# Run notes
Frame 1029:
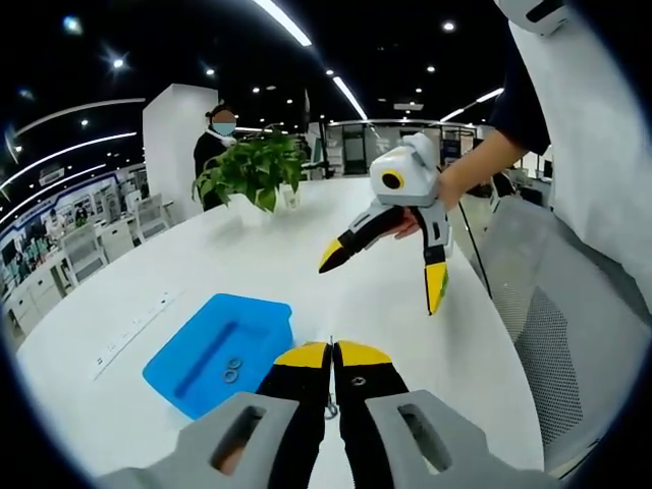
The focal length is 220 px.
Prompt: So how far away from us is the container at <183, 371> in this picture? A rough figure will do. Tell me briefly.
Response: The container at <183, 371> sits about 18 centimeters away.

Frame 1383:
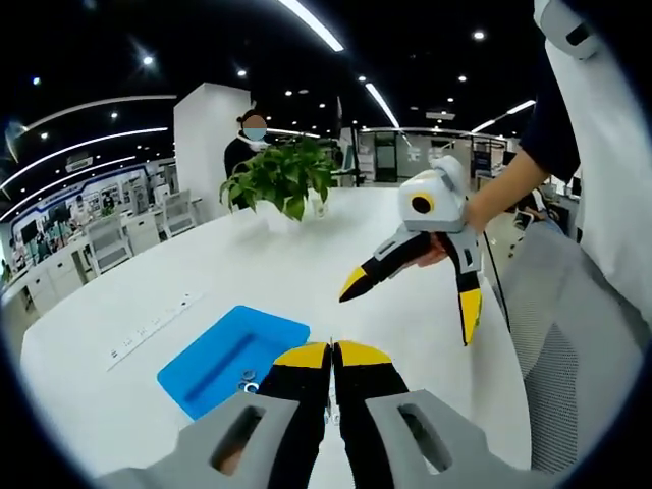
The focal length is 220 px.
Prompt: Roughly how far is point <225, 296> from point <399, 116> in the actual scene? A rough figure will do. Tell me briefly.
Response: Around 605 centimeters, point to point.

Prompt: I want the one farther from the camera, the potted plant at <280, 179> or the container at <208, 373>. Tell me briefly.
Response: the potted plant

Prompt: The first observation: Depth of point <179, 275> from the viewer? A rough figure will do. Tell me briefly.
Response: It's roughly 43 centimeters from the lens.

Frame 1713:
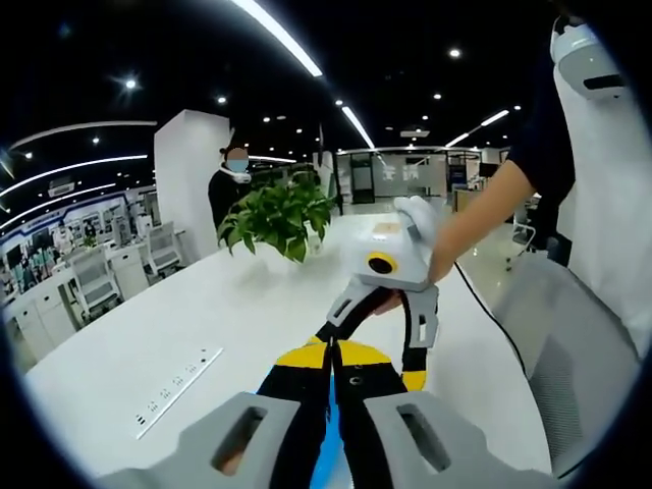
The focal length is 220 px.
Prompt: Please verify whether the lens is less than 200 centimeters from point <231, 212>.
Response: yes

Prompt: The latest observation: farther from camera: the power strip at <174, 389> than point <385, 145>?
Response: no

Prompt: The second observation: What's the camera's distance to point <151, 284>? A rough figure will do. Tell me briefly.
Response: I'd say 43 centimeters.

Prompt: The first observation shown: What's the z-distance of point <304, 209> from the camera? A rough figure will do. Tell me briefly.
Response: I'd say 88 centimeters.

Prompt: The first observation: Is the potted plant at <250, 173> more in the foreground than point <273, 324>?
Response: no

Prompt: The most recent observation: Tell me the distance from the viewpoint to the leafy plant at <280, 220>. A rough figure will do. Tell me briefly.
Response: It's roughly 63 centimeters from the lens.

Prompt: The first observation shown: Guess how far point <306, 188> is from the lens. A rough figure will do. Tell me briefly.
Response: The depth is 139 centimeters.

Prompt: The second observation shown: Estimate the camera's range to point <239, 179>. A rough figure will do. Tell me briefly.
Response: 63 centimeters, roughly.

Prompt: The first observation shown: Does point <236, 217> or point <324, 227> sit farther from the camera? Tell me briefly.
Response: The more distant is point <236, 217>.

